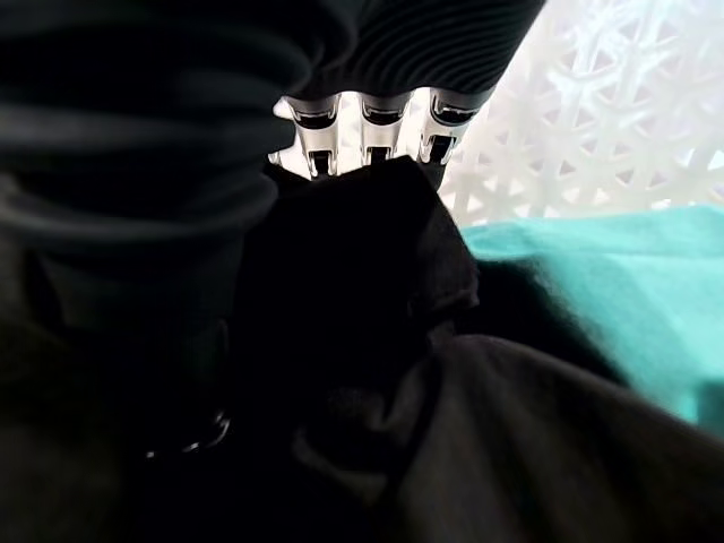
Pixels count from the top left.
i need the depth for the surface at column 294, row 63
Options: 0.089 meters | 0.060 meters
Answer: 0.060 meters
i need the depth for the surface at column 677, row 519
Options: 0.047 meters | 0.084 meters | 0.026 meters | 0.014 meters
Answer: 0.084 meters
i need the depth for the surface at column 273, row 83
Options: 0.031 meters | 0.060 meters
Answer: 0.060 meters
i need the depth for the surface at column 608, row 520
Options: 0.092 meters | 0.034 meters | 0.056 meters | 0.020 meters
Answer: 0.092 meters
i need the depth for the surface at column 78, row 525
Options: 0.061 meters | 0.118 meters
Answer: 0.061 meters
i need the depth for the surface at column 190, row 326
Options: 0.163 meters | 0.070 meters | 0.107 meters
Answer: 0.070 meters
